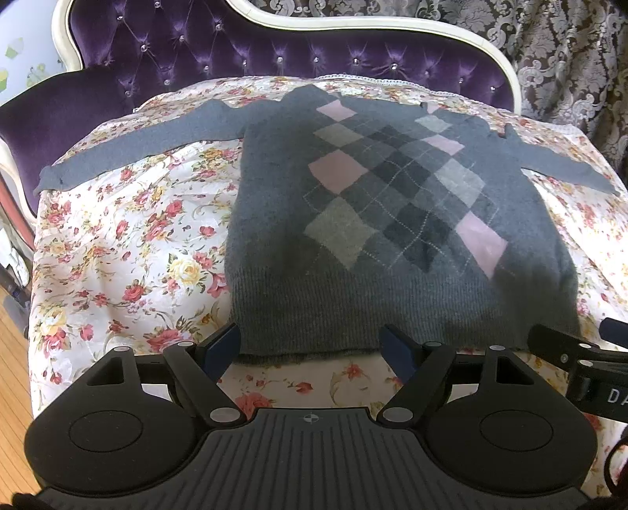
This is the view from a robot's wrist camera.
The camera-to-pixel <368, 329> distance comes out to 18 cm.
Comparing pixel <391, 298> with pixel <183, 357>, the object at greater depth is pixel <391, 298>.
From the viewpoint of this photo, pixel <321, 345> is 17 cm away.
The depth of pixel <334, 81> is 55 cm.
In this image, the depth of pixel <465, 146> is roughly 34 cm.
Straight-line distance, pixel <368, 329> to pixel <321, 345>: 3 cm.
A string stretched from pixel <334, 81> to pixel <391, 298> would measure 55 cm.
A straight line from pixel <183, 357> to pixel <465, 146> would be 41 cm long.
